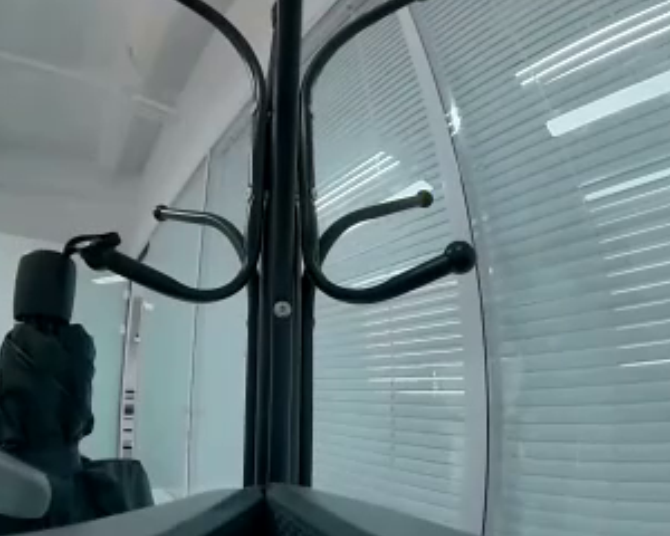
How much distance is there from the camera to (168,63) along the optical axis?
2.531 metres

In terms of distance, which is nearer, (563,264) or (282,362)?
(282,362)

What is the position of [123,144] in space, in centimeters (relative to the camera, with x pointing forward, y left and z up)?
(318.2, 221.0, 143.0)

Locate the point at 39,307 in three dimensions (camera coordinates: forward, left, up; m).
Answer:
(0.167, 0.190, -0.019)

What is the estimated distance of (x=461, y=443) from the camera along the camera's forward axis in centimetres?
48.4

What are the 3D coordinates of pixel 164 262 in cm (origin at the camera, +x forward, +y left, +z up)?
(219.1, 119.4, 6.7)

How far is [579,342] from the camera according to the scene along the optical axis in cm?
41.7

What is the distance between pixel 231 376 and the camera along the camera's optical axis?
1.102m

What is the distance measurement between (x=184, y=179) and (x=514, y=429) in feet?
7.516

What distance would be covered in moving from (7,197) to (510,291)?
4317 millimetres

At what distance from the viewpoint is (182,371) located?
1.451 metres

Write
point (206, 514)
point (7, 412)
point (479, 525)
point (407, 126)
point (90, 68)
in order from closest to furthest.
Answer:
point (206, 514), point (7, 412), point (479, 525), point (407, 126), point (90, 68)

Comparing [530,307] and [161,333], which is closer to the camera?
[530,307]

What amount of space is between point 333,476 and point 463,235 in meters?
0.553

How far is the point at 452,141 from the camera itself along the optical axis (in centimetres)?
64.0

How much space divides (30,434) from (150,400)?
6.567 feet

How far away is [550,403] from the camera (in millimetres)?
418

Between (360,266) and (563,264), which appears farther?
(360,266)

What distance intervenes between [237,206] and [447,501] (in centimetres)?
135.0

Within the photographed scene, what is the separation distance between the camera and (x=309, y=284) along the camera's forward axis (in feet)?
0.851

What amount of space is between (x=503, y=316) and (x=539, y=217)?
159 mm

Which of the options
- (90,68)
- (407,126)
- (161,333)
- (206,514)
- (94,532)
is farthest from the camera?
(90,68)

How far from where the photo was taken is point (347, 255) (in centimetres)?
78.2
